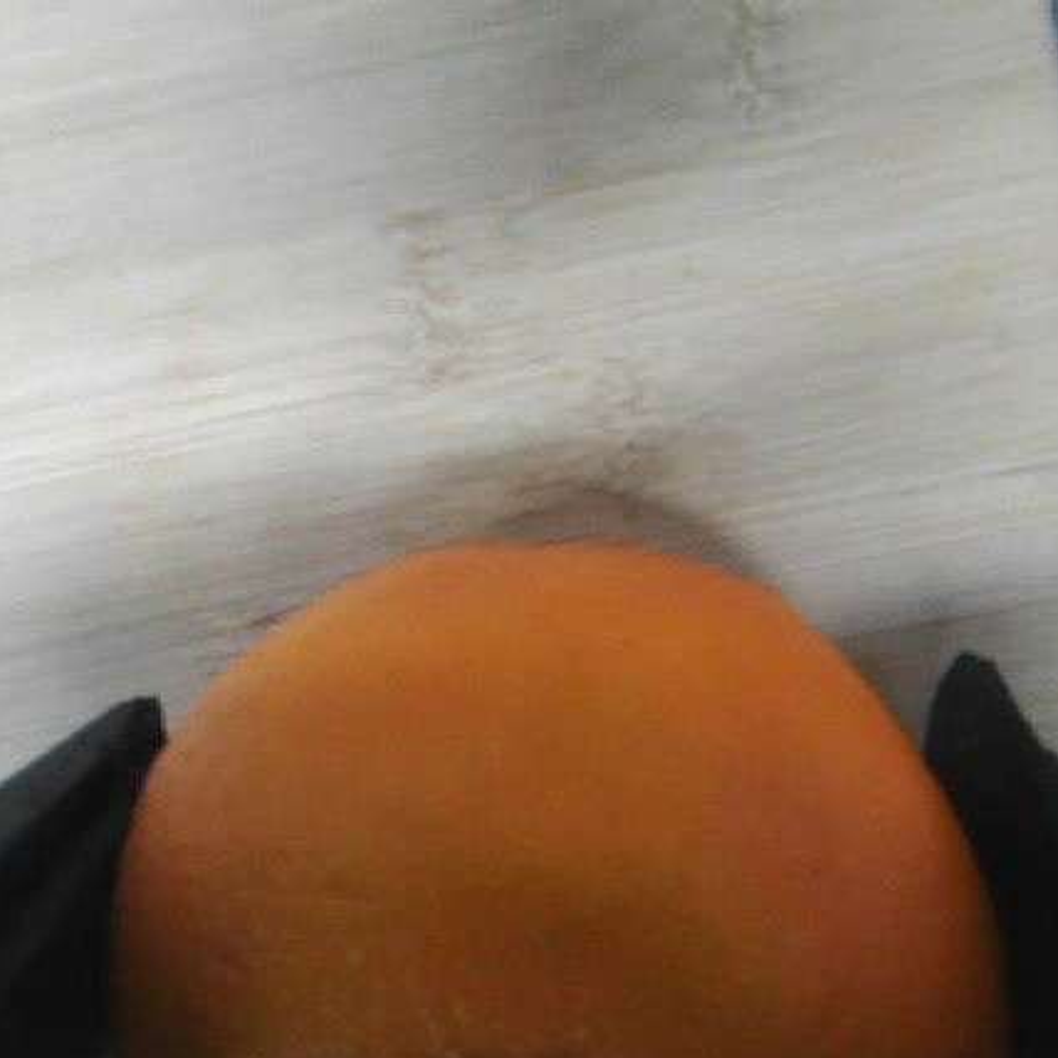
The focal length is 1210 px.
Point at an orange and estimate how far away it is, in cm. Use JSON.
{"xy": [552, 834], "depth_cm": 8.2}
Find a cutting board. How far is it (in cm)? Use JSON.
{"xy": [201, 310], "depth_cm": 13.2}
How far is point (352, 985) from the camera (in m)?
0.079
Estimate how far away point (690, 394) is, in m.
0.132
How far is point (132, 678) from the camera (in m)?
0.135
